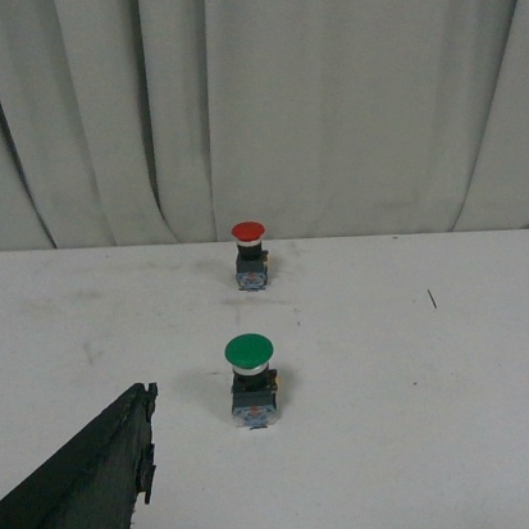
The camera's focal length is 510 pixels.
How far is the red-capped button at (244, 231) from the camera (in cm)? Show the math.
Actual size ≈ 3.6 cm
Endpoints: (232, 231), (264, 231)
Size in the image = 264 - 232 = 32 px
Depth = focal length · actual size / size in the image = 510 · 3.6 / 32 = 57.4 cm
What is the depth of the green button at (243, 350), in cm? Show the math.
Actual size ≈ 3.6 cm
Endpoints: (226, 350), (272, 350)
Size in the image = 272 - 226 = 46 px
Depth = focal length · actual size / size in the image = 510 · 3.6 / 46 = 39.9 cm
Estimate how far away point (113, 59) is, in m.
0.548
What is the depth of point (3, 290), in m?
0.623
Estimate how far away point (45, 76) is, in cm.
56.5
